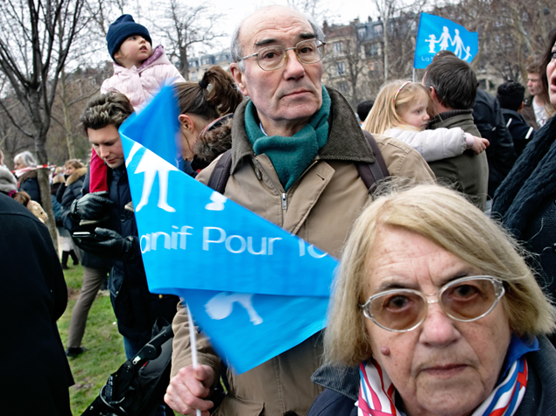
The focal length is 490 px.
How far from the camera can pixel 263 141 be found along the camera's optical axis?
5.97 feet

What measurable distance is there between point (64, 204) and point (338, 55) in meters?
22.4

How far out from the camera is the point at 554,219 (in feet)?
6.71

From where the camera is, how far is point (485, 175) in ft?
11.3

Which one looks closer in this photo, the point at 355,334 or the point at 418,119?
the point at 355,334

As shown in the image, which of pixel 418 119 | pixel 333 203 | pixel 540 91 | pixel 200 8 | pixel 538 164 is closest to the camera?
pixel 333 203

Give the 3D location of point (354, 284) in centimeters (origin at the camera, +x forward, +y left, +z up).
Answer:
(136, -21, -21)

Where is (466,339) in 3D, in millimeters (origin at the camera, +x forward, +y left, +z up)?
(1205, -447, -314)

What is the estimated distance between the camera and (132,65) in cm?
411

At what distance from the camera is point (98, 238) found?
2.81m

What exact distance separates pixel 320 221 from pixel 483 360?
0.69m

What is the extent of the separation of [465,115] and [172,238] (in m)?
2.66

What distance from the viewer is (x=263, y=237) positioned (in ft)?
5.26

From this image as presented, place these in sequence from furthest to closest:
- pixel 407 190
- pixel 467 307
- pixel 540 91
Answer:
pixel 540 91, pixel 407 190, pixel 467 307

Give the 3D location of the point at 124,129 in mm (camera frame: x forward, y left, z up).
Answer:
(1836, 580, 297)

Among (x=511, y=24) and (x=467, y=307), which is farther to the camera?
(x=511, y=24)

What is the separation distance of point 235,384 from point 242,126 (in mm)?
1008

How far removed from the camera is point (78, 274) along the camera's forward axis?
9.32m

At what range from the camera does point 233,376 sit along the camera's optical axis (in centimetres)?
185

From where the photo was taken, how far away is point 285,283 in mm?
1611

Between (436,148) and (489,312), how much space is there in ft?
6.51

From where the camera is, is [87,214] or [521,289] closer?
[521,289]

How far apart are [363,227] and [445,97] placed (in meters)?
2.57
